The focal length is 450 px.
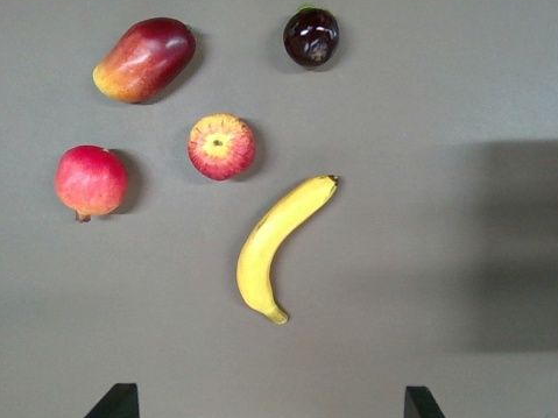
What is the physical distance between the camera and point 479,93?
52.4 centimetres

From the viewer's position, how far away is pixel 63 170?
50.1 cm

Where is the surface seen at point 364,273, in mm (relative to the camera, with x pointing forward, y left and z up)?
(552, -106, -80)

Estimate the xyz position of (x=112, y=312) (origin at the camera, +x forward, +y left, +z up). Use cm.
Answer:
(58.3, 21.5, -13.4)

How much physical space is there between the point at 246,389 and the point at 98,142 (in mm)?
363

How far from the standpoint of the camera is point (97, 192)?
505mm

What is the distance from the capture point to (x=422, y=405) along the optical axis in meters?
0.130

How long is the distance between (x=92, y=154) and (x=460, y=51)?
0.431m

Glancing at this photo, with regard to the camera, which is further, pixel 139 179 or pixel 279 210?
pixel 139 179

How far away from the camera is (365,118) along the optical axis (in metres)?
0.537

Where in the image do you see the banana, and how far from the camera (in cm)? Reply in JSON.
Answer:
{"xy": [259, 249], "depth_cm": 52.3}

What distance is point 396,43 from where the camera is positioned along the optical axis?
527 mm

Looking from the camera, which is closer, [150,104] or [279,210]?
[279,210]

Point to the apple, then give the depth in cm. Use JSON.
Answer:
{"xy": [223, 147], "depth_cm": 49.1}

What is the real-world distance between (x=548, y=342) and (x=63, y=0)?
28.35 inches

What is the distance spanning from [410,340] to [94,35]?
0.533 m

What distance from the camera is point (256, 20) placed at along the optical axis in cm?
53.8

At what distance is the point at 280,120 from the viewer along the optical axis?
1.790 ft
